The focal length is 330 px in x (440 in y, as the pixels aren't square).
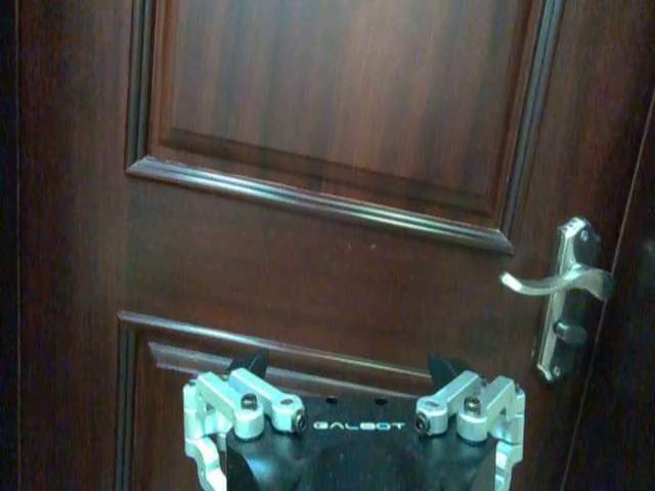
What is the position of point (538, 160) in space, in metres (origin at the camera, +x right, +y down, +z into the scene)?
(0.221, -0.072, 0.352)

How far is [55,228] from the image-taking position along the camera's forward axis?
35.8 cm

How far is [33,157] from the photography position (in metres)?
0.347

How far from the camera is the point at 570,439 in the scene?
1.265ft

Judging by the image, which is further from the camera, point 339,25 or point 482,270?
point 482,270

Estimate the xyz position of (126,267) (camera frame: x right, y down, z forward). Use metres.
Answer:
(-0.228, 0.015, 0.365)

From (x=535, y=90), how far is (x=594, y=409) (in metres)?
0.269

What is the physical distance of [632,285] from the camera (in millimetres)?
338

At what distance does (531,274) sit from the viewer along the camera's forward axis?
0.367m

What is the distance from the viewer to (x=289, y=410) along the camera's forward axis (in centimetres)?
11.9

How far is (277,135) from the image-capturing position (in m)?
0.350

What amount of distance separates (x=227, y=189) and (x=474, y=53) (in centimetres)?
27.9

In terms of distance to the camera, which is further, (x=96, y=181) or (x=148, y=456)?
(x=148, y=456)

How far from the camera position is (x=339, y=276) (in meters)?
0.367

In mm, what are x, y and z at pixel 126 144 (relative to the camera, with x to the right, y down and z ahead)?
(-217, -83, 349)

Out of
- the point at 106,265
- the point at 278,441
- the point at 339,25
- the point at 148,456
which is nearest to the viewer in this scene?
the point at 278,441

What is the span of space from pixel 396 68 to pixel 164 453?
42.5cm

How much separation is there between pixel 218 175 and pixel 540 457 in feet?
1.474

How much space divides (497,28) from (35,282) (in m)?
0.536

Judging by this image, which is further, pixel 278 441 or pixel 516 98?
pixel 516 98

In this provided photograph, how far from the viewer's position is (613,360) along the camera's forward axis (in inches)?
13.69

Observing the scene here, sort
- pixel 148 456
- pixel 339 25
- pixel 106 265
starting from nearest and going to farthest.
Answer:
pixel 339 25, pixel 106 265, pixel 148 456

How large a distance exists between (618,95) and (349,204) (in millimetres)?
292
